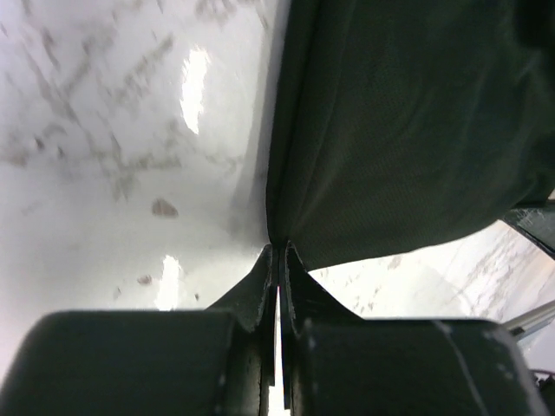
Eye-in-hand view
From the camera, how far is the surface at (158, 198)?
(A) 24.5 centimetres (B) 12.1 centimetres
(B) 12.1 centimetres
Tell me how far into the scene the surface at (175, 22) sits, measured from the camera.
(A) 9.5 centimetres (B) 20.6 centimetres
(A) 9.5 centimetres
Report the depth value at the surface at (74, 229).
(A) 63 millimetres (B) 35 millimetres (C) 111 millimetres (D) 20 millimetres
(C) 111 millimetres
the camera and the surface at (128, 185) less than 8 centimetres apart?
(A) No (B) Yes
(A) No
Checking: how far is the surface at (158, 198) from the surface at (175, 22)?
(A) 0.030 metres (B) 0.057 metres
(B) 0.057 metres
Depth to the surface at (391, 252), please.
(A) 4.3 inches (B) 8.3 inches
(B) 8.3 inches
